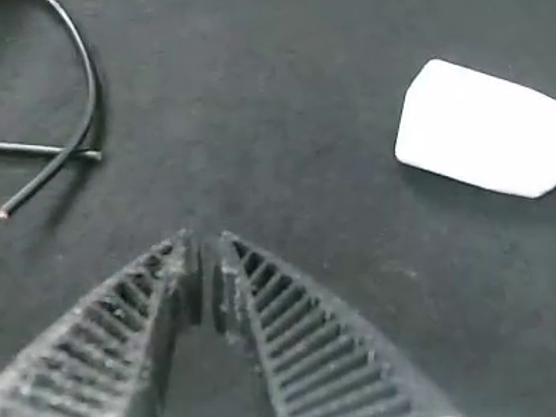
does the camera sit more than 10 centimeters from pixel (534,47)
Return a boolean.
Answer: True
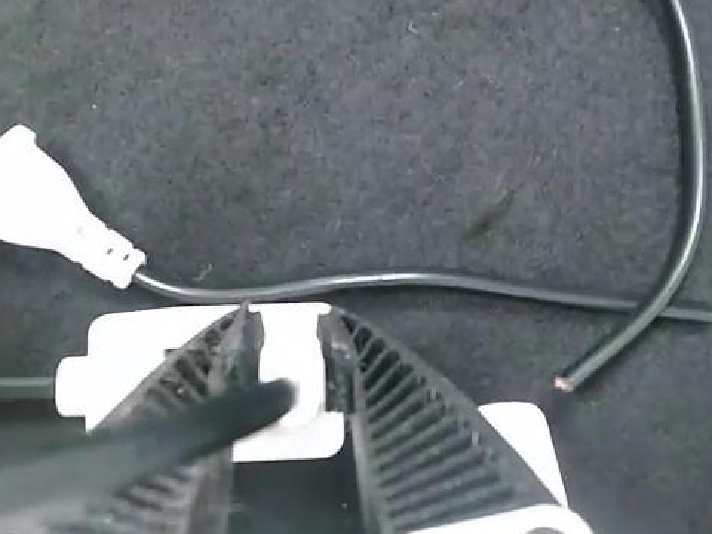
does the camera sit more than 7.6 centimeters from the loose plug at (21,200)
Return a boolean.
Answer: True
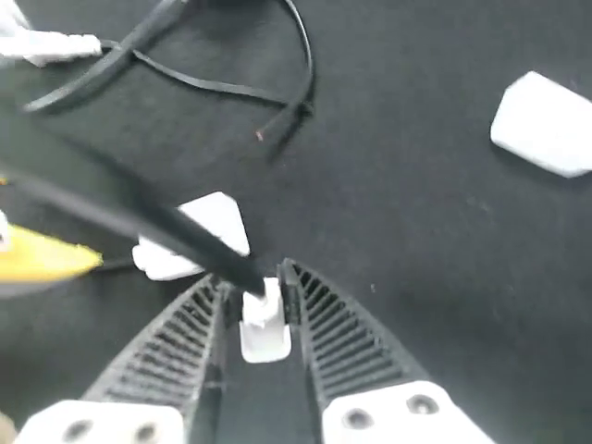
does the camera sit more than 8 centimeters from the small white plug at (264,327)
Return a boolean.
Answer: True
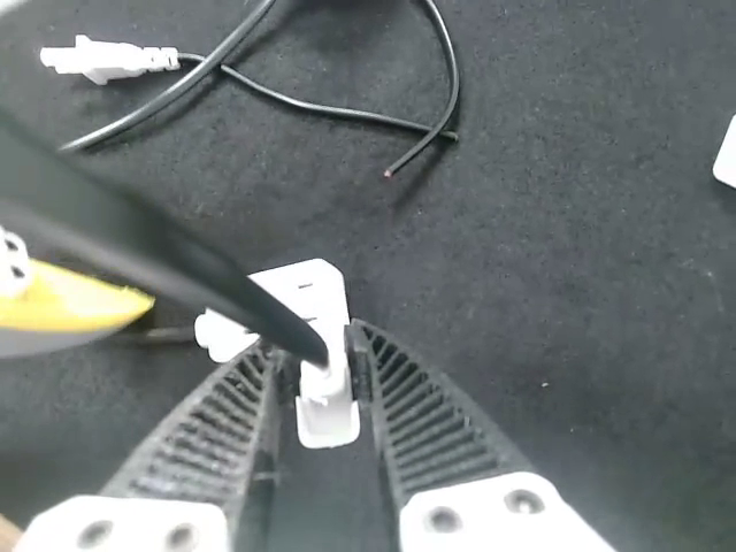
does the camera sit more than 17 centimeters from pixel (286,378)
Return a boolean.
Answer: False
